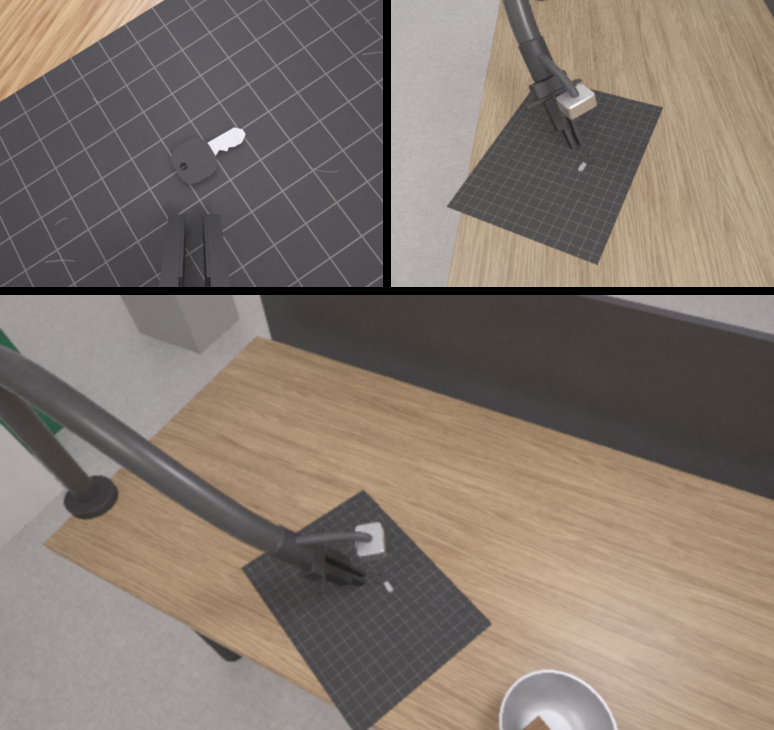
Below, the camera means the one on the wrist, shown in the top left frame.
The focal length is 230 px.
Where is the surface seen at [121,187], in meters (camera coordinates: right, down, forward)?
(-0.036, 0.023, 0.117)

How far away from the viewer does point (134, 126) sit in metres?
0.12

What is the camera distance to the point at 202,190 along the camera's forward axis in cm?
11.4

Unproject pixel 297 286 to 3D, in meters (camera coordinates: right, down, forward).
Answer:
(0.049, 0.066, 0.106)

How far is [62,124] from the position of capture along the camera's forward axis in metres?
0.12

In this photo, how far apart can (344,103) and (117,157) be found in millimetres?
120

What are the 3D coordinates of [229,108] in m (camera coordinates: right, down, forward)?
(0.020, -0.019, 0.120)

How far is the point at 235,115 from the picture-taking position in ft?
0.39

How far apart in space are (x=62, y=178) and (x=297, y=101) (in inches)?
5.06

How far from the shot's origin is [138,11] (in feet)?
0.43

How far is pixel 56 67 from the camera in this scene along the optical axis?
0.423ft

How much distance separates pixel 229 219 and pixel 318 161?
5.2 cm

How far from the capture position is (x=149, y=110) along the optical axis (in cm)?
12.2

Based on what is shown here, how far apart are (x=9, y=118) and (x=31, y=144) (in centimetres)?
2.0

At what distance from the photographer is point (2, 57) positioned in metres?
0.13

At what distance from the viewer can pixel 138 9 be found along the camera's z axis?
0.13m

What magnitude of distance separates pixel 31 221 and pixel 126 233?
5.0 cm

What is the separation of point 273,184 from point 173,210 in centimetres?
5.1
